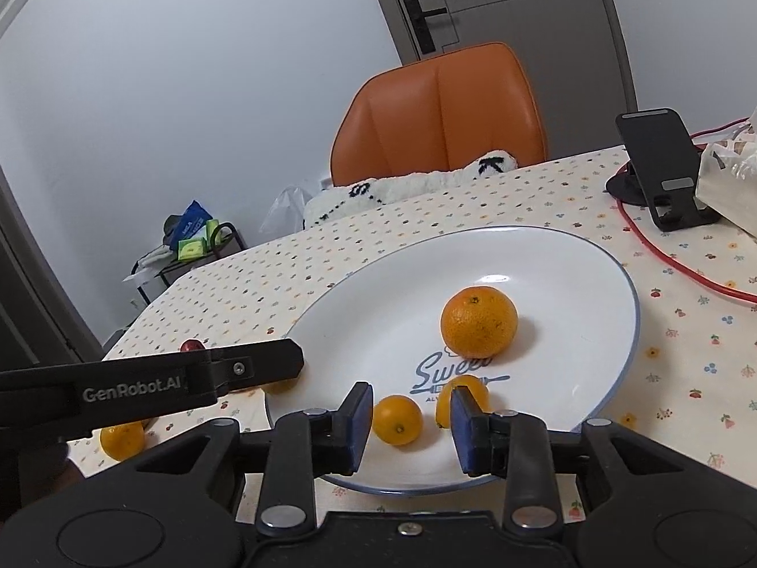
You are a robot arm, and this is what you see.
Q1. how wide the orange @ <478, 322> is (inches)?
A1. 1.7

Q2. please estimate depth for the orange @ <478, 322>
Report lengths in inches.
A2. 8.7

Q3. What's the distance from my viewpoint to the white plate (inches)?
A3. 11.4

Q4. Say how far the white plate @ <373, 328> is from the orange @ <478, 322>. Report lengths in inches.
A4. 3.6

